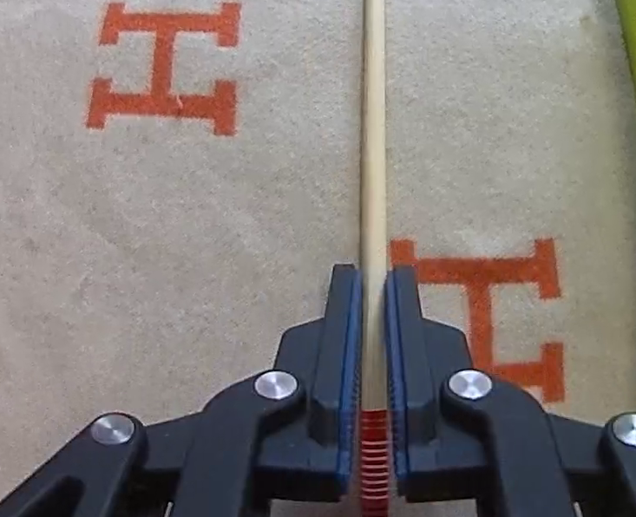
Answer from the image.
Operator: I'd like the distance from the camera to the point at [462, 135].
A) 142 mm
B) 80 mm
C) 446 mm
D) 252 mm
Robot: A
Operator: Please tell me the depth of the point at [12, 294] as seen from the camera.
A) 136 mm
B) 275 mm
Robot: A
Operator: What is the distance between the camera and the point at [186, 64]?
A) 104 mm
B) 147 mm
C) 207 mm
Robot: B
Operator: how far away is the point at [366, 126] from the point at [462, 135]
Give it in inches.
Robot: 1.1 in
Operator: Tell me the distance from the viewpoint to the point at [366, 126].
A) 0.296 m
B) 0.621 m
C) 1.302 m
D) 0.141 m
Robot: D
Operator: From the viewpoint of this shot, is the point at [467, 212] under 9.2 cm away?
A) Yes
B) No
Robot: B
